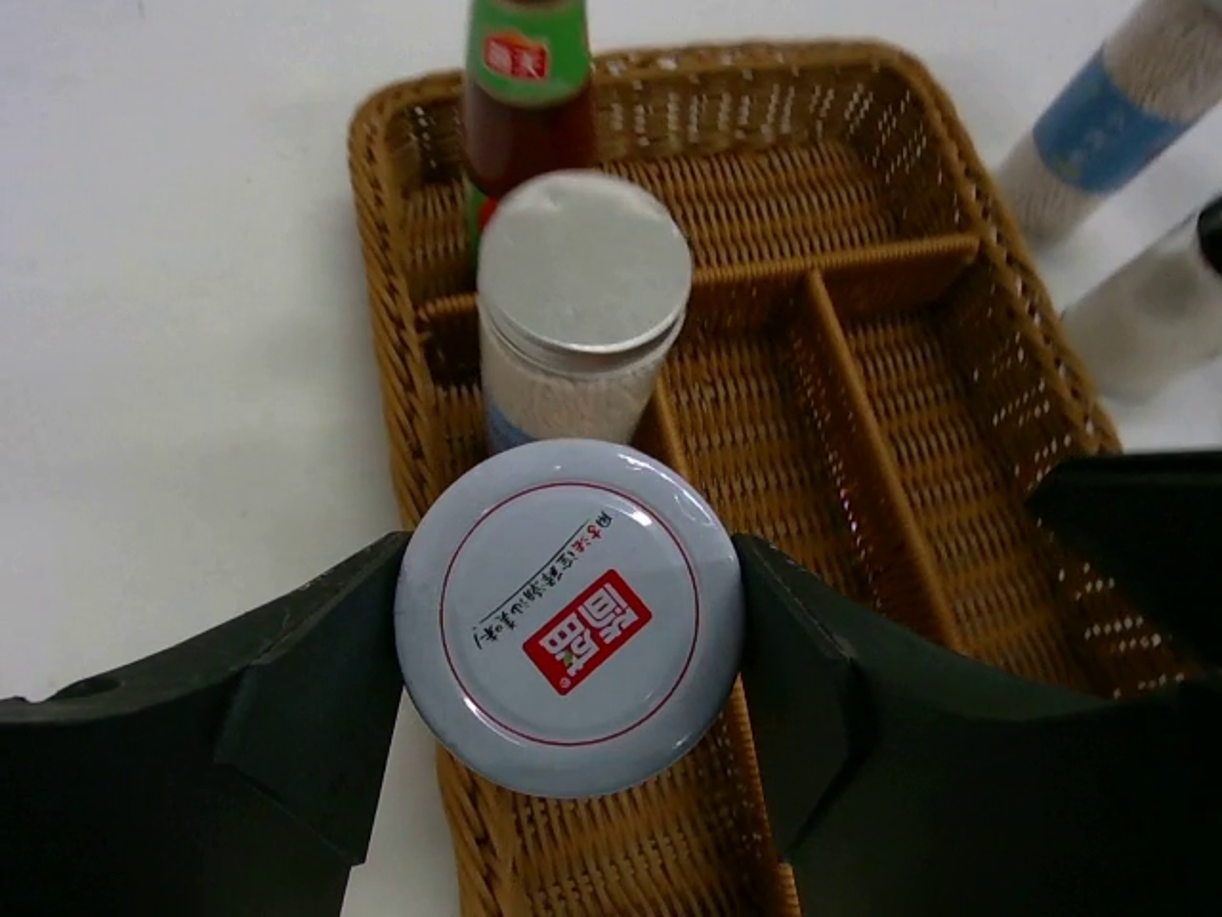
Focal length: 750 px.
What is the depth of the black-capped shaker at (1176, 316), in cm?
35.7
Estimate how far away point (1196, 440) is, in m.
0.391
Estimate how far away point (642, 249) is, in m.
0.202
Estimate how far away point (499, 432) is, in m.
0.262
